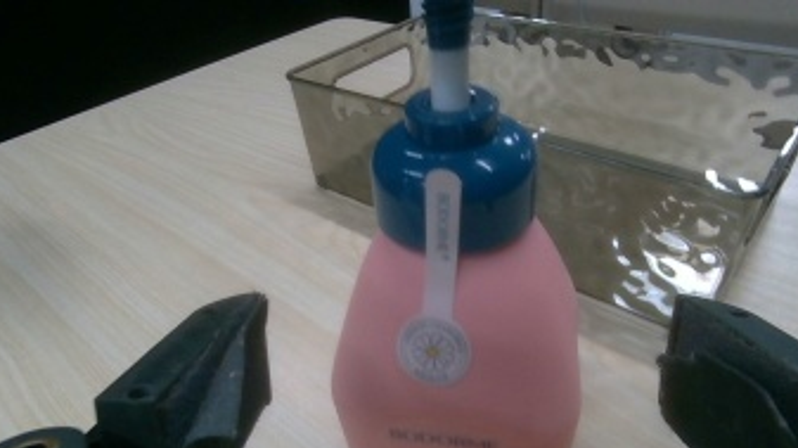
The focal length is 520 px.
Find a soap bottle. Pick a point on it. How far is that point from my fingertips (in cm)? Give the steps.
Where the fingertips would meet: at (456, 314), depth ≈ 11.2 cm
Soap bottle: at (455, 373), depth ≈ 12.1 cm
Forward = object depth - fingertip depth = 12.1 - 11.2 = 0.9 cm
Right of the fingertips ≈ 0.1 cm
Down from the fingertips ≈ 1.4 cm
Straight-line distance = √(forward² + right² + down²) = √(0.9² + 0.1² + 1.4²) = 1.7 cm
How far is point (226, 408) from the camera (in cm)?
8.0
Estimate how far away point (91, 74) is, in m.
0.81
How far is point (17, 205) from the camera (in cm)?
37.8
